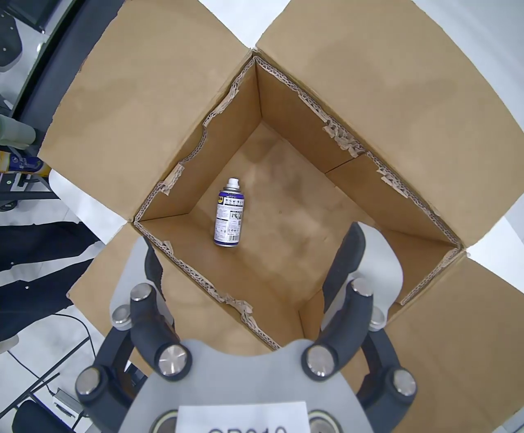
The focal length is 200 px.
How wide must the gripper open to fit around the spray can? In millimeters, please. Digits only.
45

Whats the length of the spray can
In millimeters, please. Digits only.
116

What's the camera's distance to the box? In millimeters, please. Digits only.
318

How far off is the spray can from whoever took this picture? In millimeters, please. Digits only.
328

